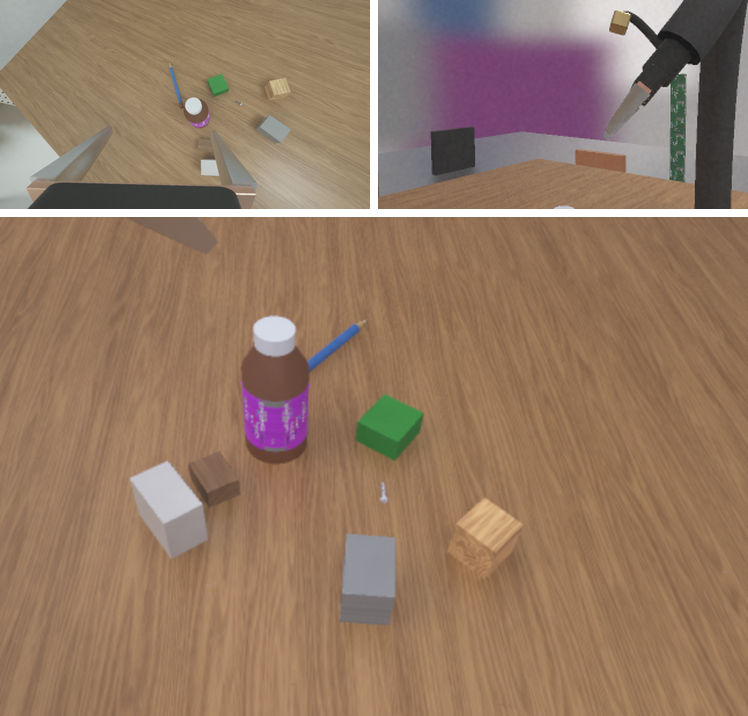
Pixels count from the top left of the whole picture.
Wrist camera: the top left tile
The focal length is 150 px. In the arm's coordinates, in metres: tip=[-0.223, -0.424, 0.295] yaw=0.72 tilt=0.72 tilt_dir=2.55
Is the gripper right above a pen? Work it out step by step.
Pen: at (176, 87)
Spot straight below the gripper: (193, 142)
Gap right in the image ≈ -0.049 m
Gap up in the image ≈ 0.148 m
Image right, in the arm's axes = (cos(yaw), sin(yaw)) = (cos(0.72), sin(0.72)) = (0.752, 0.659)
Image up, in the arm's axes = (-sin(yaw), cos(yaw)) = (-0.659, 0.752)
Move = gap right · image right + gap up · image up = -0.049 · (0.752, 0.659) + 0.148 · (-0.659, 0.752) = (-0.134, 0.079) m
Goal = tip + move = (-0.223, -0.424) + (-0.134, 0.079) = (-0.357, -0.345) m
Length of the move = √((-0.134)² + 0.079²) = 0.156 m
Lined up (within 0.02 m)? 0.156 ≥ 0.02, so no
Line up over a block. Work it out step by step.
Block: at (209, 167)
Spot straight below the gripper: (193, 142)
Gap right in the image ≈ 0.039 m
Gap up in the image ≈ -0.051 m
Image right, in the arm's axes = (cos(yaw), sin(yaw)) = (cos(0.72), sin(0.72)) = (0.752, 0.659)
Image up, in the arm's axes = (-sin(yaw), cos(yaw)) = (-0.659, 0.752)
Move = gap right · image right + gap up · image up = 0.039 · (0.752, 0.659) + (-0.051) · (-0.659, 0.752) = (0.063, -0.013) m
Goal = tip + move = (-0.223, -0.424) + (0.063, -0.013) = (-0.160, -0.437) m
Length of the move = √(0.063² + (-0.013)²) = 0.064 m
Already lined up (within 0.02 m)? 0.064 ≥ 0.02, so no
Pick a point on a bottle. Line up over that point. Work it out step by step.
Bottle: at (196, 113)
Spot straight below the gripper: (193, 142)
Gap right in the image ≈ 0.022 m
Gap up in the image ≈ 0.048 m
Image right, in the arm's axes = (cos(yaw), sin(yaw)) = (cos(0.72), sin(0.72)) = (0.752, 0.659)
Image up, in the arm's axes = (-sin(yaw), cos(yaw)) = (-0.659, 0.752)
Move = gap right · image right + gap up · image up = 0.022 · (0.752, 0.659) + 0.048 · (-0.659, 0.752) = (-0.015, 0.051) m
Goal = tip + move = (-0.223, -0.424) + (-0.015, 0.051) = (-0.238, -0.373) m
Length of the move = √((-0.015)² + 0.051²) = 0.053 m
Already lined up (within 0.02 m)? 0.053 ≥ 0.02, so no
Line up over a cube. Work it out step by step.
Cube: at (277, 89)
Spot straight below the gripper: (193, 142)
Gap right in the image ≈ 0.193 m
Gap up in the image ≈ 0.119 m
Image right, in the arm's axes = (cos(yaw), sin(yaw)) = (cos(0.72), sin(0.72)) = (0.752, 0.659)
Image up, in the arm's axes = (-sin(yaw), cos(yaw)) = (-0.659, 0.752)
Move = gap right · image right + gap up · image up = 0.193 · (0.752, 0.659) + 0.119 · (-0.659, 0.752) = (0.067, 0.217) m
Goal = tip + move = (-0.223, -0.424) + (0.067, 0.217) = (-0.156, -0.207) m
Length of the move = √(0.067² + 0.217²) = 0.227 m
Already lined up (within 0.02 m)? 0.227 ≥ 0.02, so no
